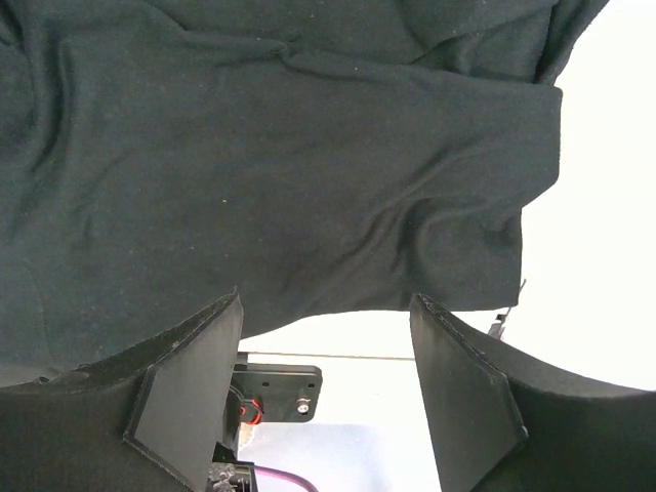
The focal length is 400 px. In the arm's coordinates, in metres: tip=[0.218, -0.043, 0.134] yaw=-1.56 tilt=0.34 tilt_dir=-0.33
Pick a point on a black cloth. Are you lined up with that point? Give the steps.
Black cloth: pixel (320, 156)
Spot straight below the gripper: (305, 188)
Offset right in the picture ≈ 0.009 m
Offset up in the picture ≈ 0.020 m
Picture right, in the arm's axes = (cos(yaw), sin(yaw)) = (cos(-1.56), sin(-1.56)) = (0.011, -1.000)
Picture up, in the arm's axes = (-sin(yaw), cos(yaw)) = (1.000, 0.011)
Move = offset right * picture right + offset up * picture up = 0.009 * (0.011, -1.000) + 0.020 * (1.000, 0.011) = (0.020, -0.009) m
New position = tip + move = (0.218, -0.043) + (0.020, -0.009) = (0.238, -0.052) m
Distance to move = sqrt(0.020^2 + (-0.009)^2) = 0.022 m
Lined up (within 0.02 m)? 0.022 >= 0.02, so no
